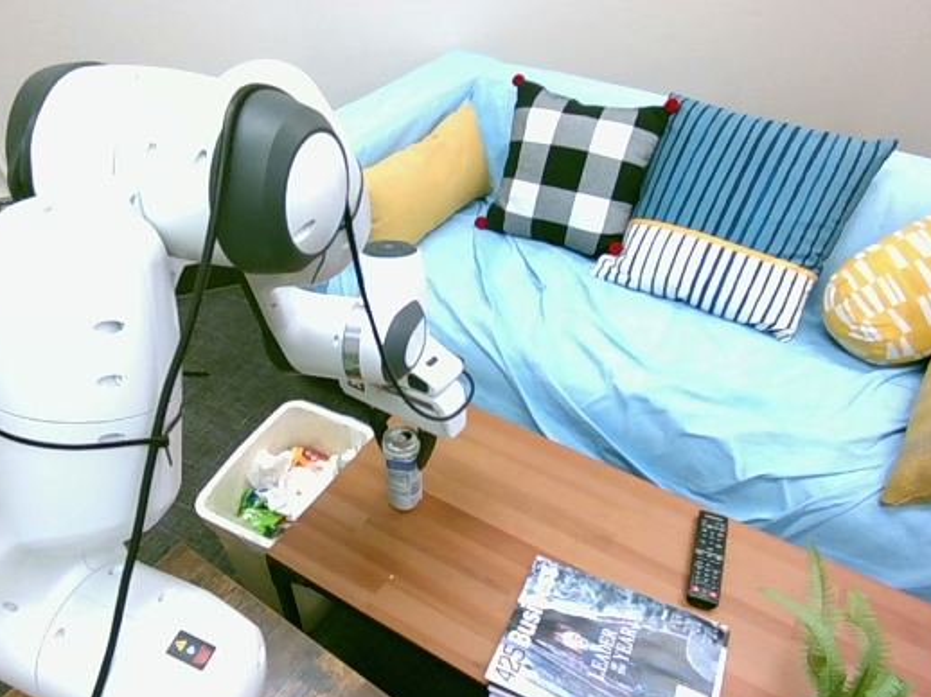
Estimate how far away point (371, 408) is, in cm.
103.8
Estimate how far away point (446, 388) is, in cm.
91.7
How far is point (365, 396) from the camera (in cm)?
101.6
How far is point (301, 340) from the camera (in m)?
0.802
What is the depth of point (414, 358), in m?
0.824
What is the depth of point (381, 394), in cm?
98.9
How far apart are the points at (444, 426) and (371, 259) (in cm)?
24.2
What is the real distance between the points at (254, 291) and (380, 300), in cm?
14.9
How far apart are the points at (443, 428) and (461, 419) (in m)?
0.027
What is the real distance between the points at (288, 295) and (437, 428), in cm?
29.3
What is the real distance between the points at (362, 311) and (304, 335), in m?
0.070
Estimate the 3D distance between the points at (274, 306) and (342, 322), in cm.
8.6
